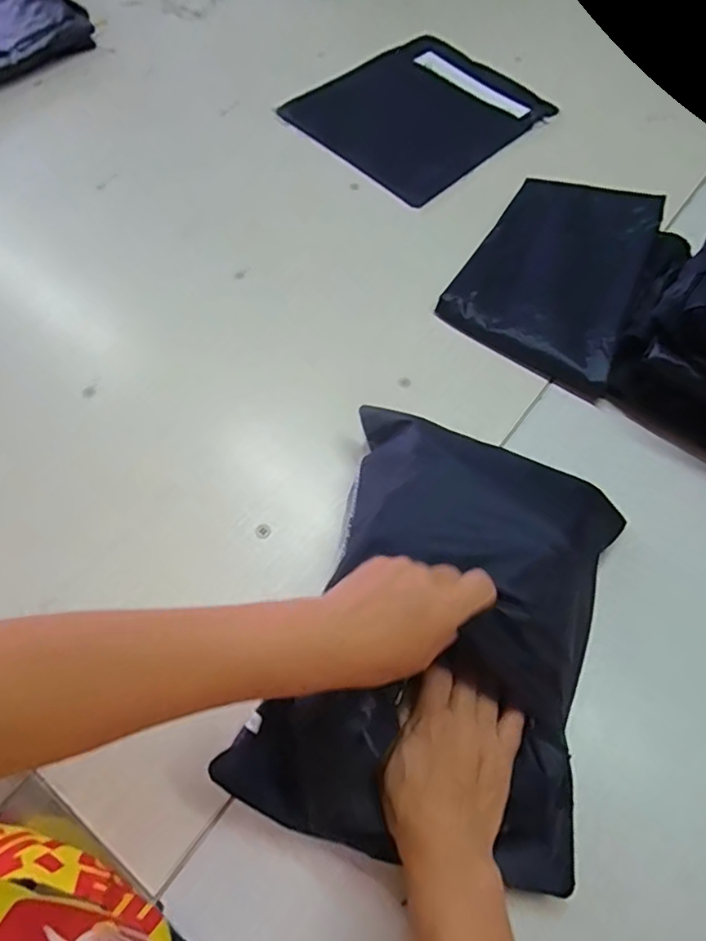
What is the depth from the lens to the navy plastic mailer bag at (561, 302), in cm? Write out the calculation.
Opposite edges: (655, 194), (541, 377)
Physical size across the line of sight ≈ 25.4 cm
Size in pixels = √((655 - 541)² + (377 - 194)²) = 216 px
Focal length ≈ 560 px
Depth = focal length · physical size / size in pixels = 560 · 25.4 / 216 = 65.9 cm
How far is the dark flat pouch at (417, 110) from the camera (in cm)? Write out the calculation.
Opposite edges: (278, 114), (557, 109)
Physical size across the line of sight ≈ 42.1 cm
Size in pixels = √((557 - 278)² + (114 - 109)²) = 279 px
Depth = focal length · physical size / size in pixels = 560 · 42.1 / 279 = 84.5 cm
